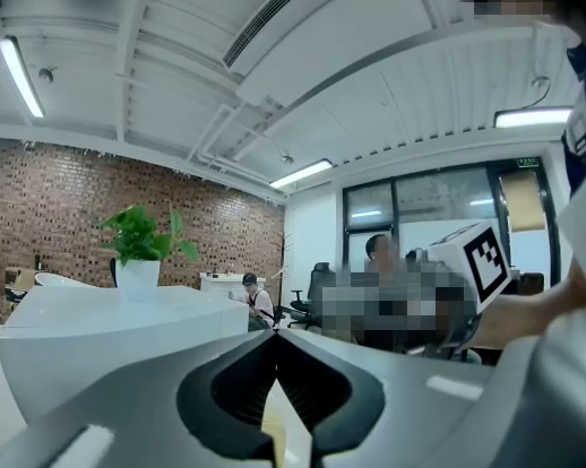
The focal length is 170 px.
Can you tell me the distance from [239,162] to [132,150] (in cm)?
178.3

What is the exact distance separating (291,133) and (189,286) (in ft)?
9.357

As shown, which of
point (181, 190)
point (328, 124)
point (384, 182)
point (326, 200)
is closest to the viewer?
point (328, 124)

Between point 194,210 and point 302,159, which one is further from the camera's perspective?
point 302,159

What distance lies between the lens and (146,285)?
0.267 meters

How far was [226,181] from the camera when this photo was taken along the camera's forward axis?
298.6 centimetres

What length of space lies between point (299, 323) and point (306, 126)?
305.8 centimetres

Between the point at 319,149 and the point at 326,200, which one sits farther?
the point at 326,200

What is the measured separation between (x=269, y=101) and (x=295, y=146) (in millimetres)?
925

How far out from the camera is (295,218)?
386.8 centimetres

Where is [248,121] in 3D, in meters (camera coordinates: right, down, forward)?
(-0.585, -1.555, 2.100)

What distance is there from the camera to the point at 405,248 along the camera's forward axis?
254.4 centimetres

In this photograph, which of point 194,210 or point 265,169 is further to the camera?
point 265,169

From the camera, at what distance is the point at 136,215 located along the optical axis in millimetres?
245

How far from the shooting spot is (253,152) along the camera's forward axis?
2.750m

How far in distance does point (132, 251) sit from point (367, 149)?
3.121m

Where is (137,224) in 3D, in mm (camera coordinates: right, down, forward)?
(-288, -25, 249)

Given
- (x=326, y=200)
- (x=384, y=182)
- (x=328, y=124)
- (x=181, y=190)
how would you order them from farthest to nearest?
1. (x=326, y=200)
2. (x=384, y=182)
3. (x=181, y=190)
4. (x=328, y=124)

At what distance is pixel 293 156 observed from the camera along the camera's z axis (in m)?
2.922

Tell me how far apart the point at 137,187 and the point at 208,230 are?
4.370 ft

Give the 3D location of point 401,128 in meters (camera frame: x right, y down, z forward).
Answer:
(1.499, -1.487, 2.010)

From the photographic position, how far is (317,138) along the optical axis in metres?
2.433

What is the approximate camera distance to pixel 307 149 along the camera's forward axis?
271.5 centimetres
